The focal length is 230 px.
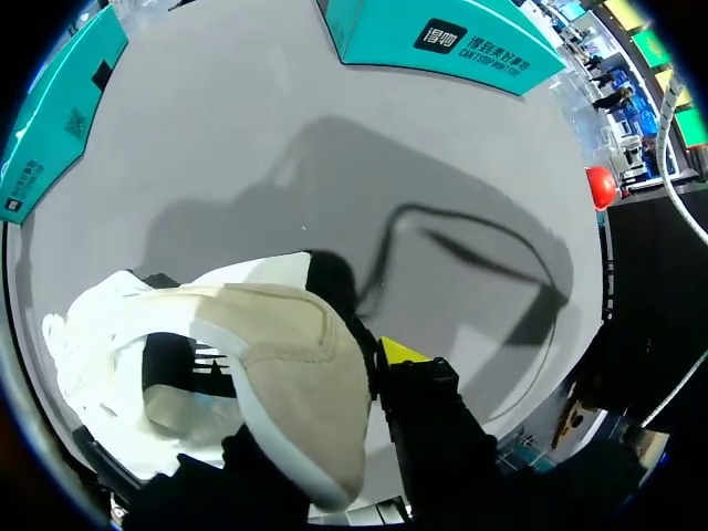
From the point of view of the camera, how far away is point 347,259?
212 millimetres

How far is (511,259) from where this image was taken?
10.31 inches

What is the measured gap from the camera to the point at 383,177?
0.223 meters

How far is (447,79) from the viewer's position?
254 mm

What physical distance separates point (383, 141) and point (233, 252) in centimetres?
18.4

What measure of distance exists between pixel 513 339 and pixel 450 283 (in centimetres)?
15.2

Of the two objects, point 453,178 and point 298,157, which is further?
point 453,178

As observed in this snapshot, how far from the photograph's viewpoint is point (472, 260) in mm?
245

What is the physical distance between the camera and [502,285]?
0.257 meters

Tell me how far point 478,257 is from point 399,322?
12.1cm

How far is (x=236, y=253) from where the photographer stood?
0.189m

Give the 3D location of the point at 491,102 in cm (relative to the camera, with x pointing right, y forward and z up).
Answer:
(22.1, 27.4, 25.0)

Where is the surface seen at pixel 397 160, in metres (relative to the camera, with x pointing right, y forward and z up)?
(0.043, 0.227, 0.098)

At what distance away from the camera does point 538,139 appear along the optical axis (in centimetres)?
30.1

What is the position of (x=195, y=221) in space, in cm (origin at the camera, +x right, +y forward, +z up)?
(-15.0, 17.9, 3.1)

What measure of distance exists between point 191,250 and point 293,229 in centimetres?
10.1

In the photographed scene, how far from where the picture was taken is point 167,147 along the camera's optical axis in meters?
0.170

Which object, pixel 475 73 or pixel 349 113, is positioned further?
pixel 475 73

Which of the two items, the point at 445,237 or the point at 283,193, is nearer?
the point at 283,193

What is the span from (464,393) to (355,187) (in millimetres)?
280

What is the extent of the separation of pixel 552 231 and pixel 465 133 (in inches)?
9.00
